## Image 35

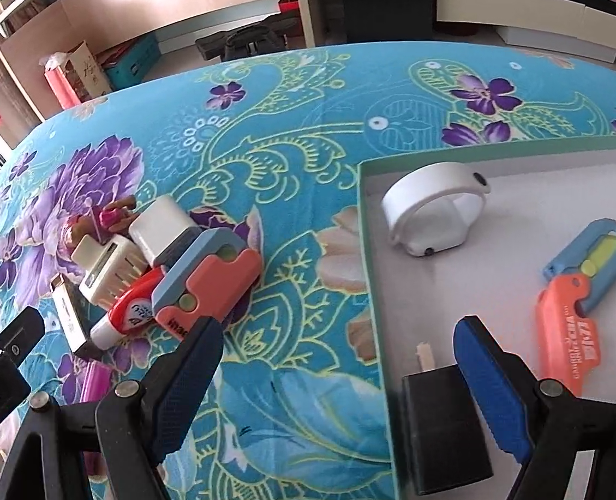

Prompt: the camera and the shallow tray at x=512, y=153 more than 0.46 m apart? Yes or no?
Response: no

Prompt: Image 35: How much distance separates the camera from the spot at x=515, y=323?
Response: 0.153 m.

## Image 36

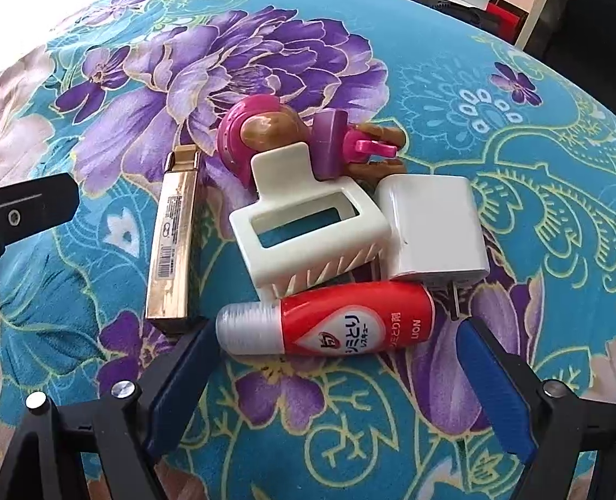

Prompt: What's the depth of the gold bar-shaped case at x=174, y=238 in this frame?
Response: Its depth is about 0.119 m.

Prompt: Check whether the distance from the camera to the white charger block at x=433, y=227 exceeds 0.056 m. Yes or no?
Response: yes

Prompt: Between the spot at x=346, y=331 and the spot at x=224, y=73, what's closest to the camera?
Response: The spot at x=346, y=331 is the nearer one.

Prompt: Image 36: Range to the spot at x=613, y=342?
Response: It's about 0.117 m away.

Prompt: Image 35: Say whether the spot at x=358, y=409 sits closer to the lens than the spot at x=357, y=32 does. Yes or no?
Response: yes

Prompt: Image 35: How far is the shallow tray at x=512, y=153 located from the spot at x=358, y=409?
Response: Roughly 0.186 m in a straight line.

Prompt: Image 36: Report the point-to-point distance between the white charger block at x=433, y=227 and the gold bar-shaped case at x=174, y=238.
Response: Looks like 0.097 m.

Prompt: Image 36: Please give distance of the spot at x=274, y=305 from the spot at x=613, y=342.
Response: 0.175 m or so.

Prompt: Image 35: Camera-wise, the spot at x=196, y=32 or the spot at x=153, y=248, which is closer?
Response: The nearer one is the spot at x=153, y=248.

